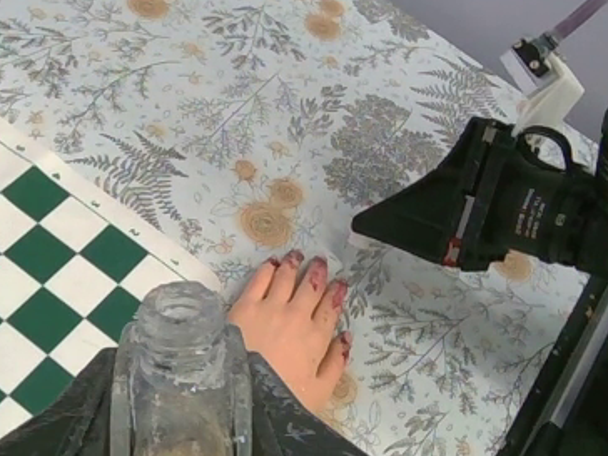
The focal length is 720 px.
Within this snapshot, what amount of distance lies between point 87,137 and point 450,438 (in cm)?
35.4

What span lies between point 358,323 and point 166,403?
44.9 cm

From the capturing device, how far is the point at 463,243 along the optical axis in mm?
491

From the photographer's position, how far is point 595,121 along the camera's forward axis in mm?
822

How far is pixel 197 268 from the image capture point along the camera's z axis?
523 mm

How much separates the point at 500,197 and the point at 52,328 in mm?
301

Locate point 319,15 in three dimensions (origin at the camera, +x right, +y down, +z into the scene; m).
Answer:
(0.013, -0.219, 0.772)

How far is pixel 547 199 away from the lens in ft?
1.557

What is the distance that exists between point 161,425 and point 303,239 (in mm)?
476

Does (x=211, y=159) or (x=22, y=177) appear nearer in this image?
(x=22, y=177)

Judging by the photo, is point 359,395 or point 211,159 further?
point 211,159

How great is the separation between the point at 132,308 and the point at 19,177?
135 millimetres

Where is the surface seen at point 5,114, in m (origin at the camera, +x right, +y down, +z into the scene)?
(-0.235, -0.090, 0.544)

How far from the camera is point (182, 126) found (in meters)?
0.606

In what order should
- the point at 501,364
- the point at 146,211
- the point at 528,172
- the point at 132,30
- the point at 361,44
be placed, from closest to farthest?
1. the point at 528,172
2. the point at 146,211
3. the point at 501,364
4. the point at 132,30
5. the point at 361,44

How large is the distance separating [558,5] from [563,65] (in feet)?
1.080

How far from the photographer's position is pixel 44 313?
45.3 cm

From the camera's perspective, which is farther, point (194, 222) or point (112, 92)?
point (112, 92)

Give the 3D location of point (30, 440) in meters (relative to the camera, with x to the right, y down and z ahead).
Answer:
(-0.036, 0.028, 0.089)

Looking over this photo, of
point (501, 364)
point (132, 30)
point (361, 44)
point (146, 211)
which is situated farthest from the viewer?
point (361, 44)

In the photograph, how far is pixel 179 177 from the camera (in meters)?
0.570

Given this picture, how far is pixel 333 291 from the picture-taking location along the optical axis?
0.529 metres

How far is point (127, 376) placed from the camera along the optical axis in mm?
112
